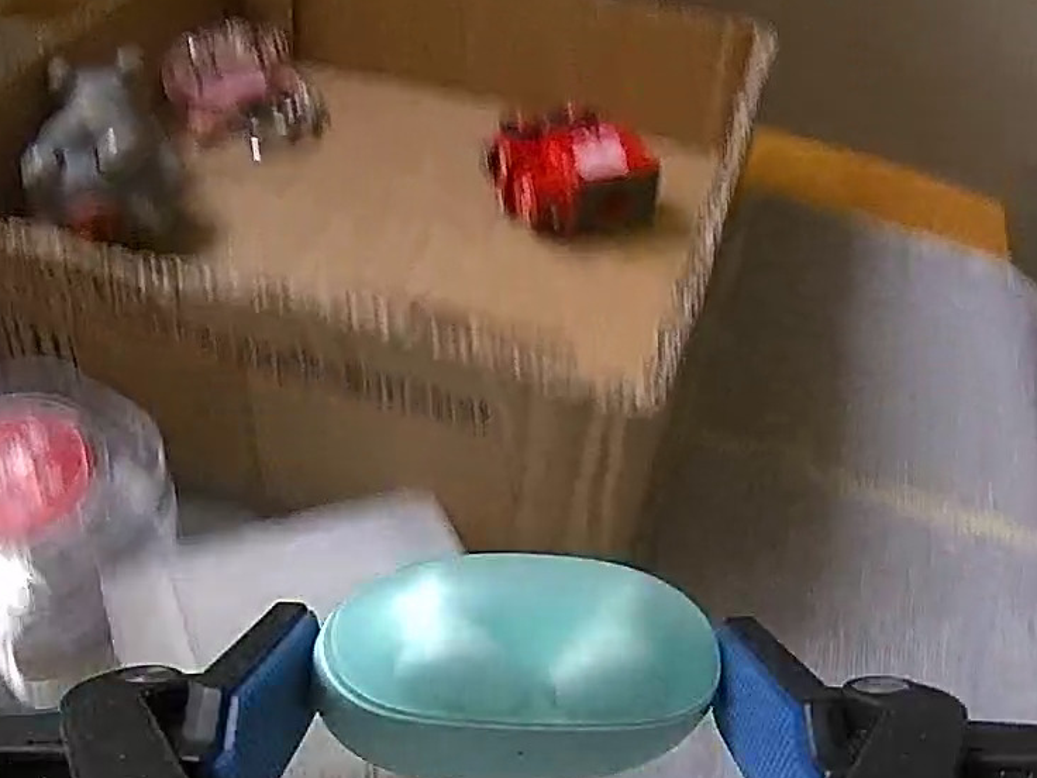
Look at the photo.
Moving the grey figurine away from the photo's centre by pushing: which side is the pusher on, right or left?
Right

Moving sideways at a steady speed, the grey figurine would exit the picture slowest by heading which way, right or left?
Right

